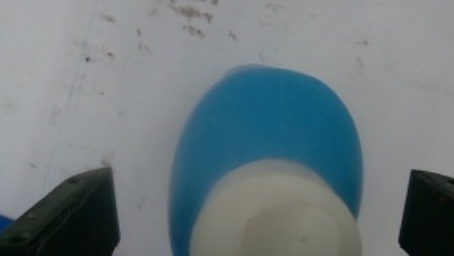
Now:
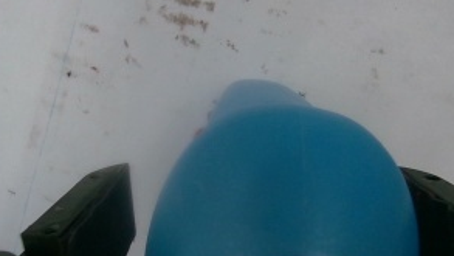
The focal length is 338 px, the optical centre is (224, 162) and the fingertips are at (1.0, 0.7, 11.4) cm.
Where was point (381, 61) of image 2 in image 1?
[366, 51]
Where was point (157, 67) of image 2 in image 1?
[166, 54]
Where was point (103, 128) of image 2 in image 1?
[117, 108]
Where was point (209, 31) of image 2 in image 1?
[213, 23]
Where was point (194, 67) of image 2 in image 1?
[199, 54]
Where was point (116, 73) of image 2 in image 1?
[130, 59]
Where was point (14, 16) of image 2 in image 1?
[40, 6]
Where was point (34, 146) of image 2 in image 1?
[55, 124]
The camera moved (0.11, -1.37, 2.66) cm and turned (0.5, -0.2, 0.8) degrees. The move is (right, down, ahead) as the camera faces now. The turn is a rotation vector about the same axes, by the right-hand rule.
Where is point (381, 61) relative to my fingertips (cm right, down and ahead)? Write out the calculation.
Match in image 1: (366, 51)
Lens distortion: small
With the camera's turn undone = (366, 51) rotated by (-0.5, 0.2, -0.8) degrees = (365, 52)
Disparity in x = 365 - 381 = -16 px
Pixels from centre = 365 - 224 = 141 px
Depth = (focal length * move right - pixels from centre * move ahead) / disparity = (338 * 0.11 - 141 * 2.66) / (-16) = (37.18 - 375.06) / (-16) = -337.88 / (-16) = 21.1 cm
Right of the camera = (x - centre x) * depth / focal length = (381 - 224) * 21.1 / 338 = 9.8 cm
Down from the camera = (y - centre y) * depth / focal length = (61 - 162) * 21.1 / 338 = -6.3 cm
From the fingertips = (right, down, depth) - fingertips = (9.8, -6.3, 21.1) - (1.0, 0.7, 11.4) = (8.8, -7.0, 9.7) cm
Between the fingers? no
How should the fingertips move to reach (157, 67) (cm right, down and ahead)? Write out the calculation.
Match in image 1: (166, 54)
Lens distortion: small
With the camera's turn undone = (166, 54) rotated by (-0.5, 0.2, -0.8) degrees = (166, 58)
Disparity in x = 166 - 157 = 9 px, too small to triangulate
Depth by eye ≈ 20.9 cm
Right of the camera = (x - centre x) * depth / focal length = (157 - 224) * 20.9 / 338 = -4.1 cm
Down from the camera = (y - centre y) * depth / focal length = (67 - 162) * 20.9 / 338 = -5.9 cm
From the fingertips = (right, down, depth) - fingertips = (-4.1, -5.9, 20.9) - (1.0, 0.7, 11.4) = (-5.1, -6.6, 9.5) cm
Between the fingers? no
